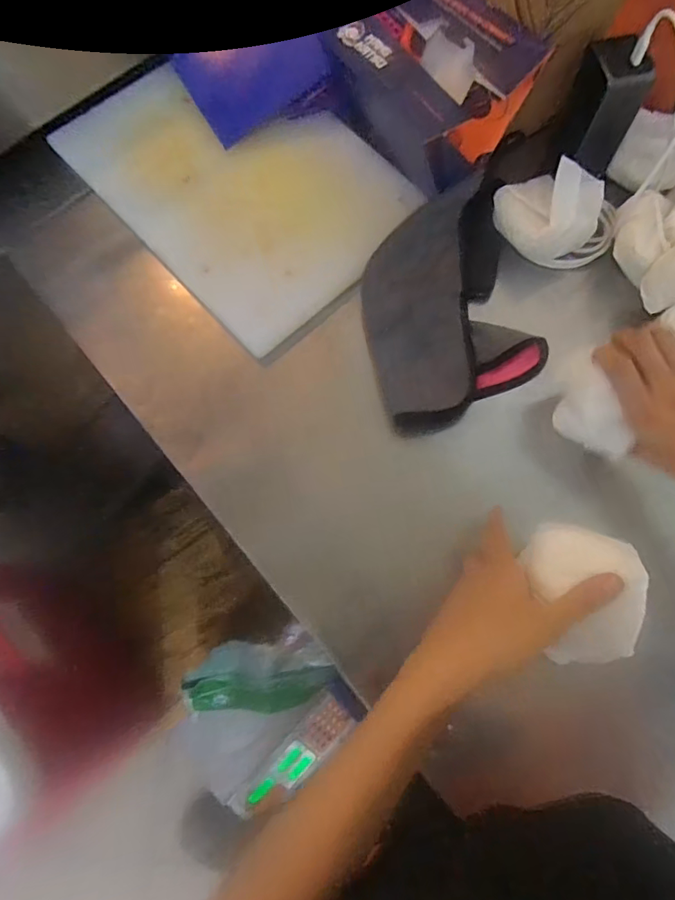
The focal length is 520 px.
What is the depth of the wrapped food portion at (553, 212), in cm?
50.5
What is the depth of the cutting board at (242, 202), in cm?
54.8
